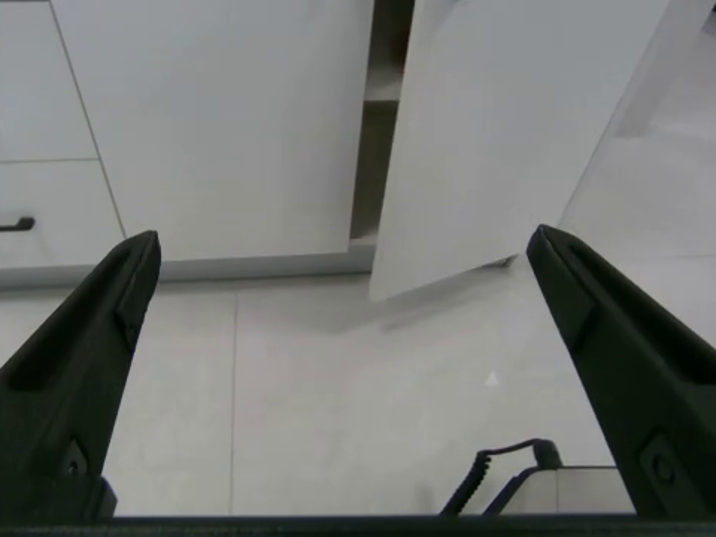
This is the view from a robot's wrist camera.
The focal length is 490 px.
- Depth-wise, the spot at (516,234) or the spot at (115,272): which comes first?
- the spot at (115,272)
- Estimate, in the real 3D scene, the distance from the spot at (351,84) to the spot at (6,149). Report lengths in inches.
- approx. 19.8 inches
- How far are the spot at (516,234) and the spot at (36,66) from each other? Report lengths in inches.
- approx. 31.3 inches
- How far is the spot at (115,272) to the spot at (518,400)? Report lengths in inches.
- approx. 32.6 inches
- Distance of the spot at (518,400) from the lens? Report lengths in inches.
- approx. 32.8 inches
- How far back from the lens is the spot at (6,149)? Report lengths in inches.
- approx. 26.1 inches
